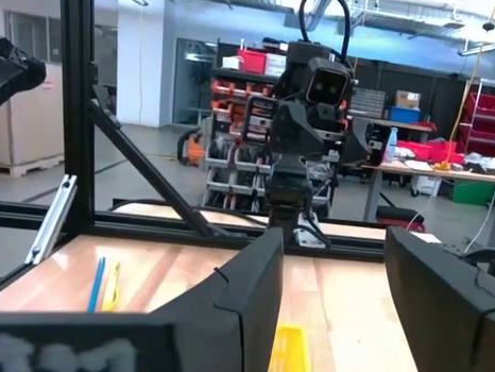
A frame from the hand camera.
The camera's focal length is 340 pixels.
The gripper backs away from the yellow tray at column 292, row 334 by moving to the right.
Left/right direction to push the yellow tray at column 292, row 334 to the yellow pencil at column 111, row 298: left.
